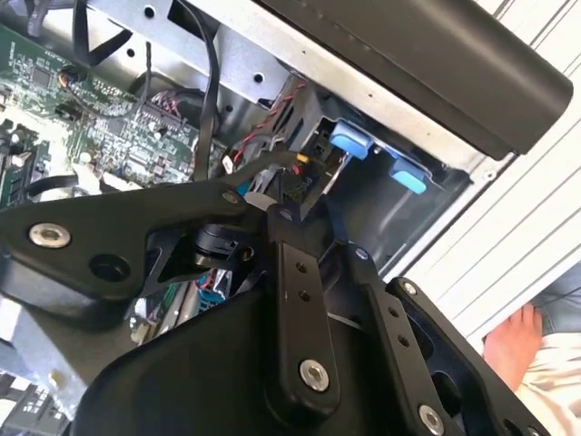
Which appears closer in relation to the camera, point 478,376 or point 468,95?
point 478,376

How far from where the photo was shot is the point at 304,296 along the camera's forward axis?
8.4cm

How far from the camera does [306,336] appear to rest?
0.072 meters

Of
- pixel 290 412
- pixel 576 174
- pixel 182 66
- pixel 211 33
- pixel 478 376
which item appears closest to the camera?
pixel 290 412

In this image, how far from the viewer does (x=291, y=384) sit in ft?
0.198

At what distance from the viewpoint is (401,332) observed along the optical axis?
86mm

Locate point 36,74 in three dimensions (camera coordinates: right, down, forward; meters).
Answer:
(-0.188, -0.106, 0.263)

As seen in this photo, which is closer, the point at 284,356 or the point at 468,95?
the point at 284,356

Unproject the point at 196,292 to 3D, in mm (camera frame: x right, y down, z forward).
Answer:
(-71, 58, 273)

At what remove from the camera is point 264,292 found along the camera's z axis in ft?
0.291

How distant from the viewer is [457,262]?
1.266 feet

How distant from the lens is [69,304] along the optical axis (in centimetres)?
6.3

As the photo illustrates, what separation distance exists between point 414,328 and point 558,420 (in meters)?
0.706

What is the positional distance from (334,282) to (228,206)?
0.137ft

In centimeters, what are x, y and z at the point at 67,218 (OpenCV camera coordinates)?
(-4.5, 0.0, 7.2)

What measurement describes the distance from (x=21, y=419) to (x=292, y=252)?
37.5cm

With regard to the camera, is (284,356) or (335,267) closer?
(284,356)

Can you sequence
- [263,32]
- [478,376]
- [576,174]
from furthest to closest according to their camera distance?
[576,174] > [263,32] > [478,376]

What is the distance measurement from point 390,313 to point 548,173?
0.328 meters

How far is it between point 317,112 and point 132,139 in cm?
19.2

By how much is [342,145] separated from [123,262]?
4.06 inches

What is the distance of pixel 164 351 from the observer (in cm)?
6.3

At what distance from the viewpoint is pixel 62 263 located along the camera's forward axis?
6.3 centimetres
